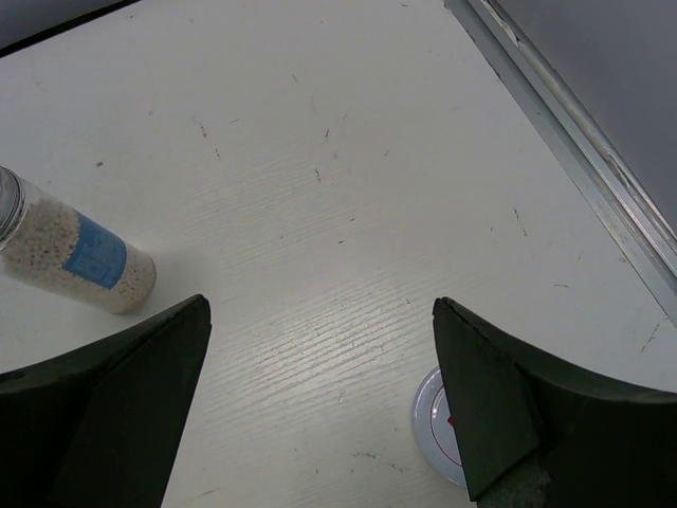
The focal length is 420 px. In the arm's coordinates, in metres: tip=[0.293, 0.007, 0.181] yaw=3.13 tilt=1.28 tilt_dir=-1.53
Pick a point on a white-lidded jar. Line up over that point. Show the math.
White-lidded jar: pixel (55, 249)
Going straight down, the gripper lands at: (372, 369)
Error right in the image ≈ -0.190 m
Error up in the image ≈ 0.064 m
Image right, in the arm's axes = (cos(yaw), sin(yaw)) = (cos(3.13), sin(3.13)) = (-1.000, 0.012)
Image up, in the arm's axes = (-sin(yaw), cos(yaw)) = (-0.012, -1.000)
Move = error right × image right + error up × image up = -0.190 × (-1.000, 0.012) + 0.064 × (-0.012, -1.000) = (0.189, -0.066) m
Target = tip + move = (0.293, 0.007) + (0.189, -0.066) = (0.482, -0.059) m
Distance to move = √(0.189² + (-0.066)²) = 0.200 m
Lined up to begin with (within 0.02 m)? 0.200 ≥ 0.02, so no
